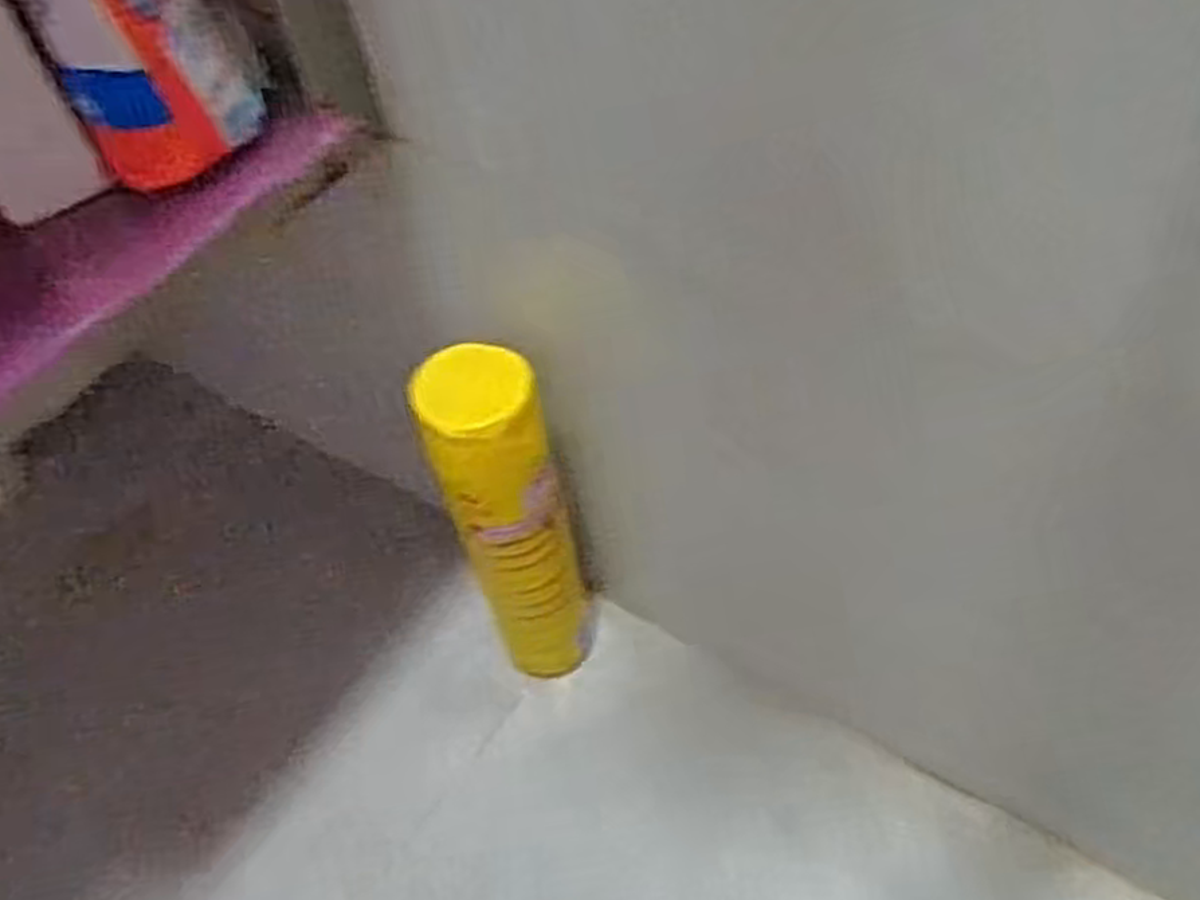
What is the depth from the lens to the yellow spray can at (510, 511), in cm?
62.7
